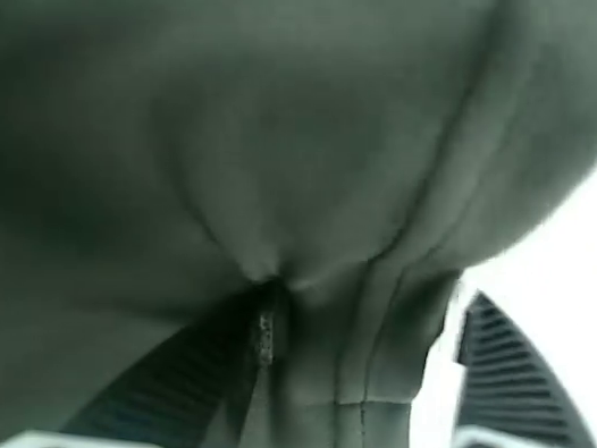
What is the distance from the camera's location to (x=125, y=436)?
0.081 metres

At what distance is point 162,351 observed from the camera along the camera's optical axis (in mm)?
103

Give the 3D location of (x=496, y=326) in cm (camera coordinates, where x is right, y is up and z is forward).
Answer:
(4.2, -2.2, 10.8)

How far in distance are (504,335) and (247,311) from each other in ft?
0.186

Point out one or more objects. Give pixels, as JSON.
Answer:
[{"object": "black shirt", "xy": [272, 123]}]

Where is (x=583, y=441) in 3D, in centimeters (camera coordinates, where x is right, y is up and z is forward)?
(4.4, -3.4, 7.9)

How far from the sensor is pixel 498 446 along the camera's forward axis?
76 millimetres

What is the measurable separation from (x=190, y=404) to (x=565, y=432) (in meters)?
0.062

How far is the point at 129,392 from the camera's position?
0.090 meters

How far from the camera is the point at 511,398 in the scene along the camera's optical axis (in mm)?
87

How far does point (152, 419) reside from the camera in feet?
0.280

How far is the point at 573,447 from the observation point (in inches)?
3.06

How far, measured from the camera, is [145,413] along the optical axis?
0.086 meters
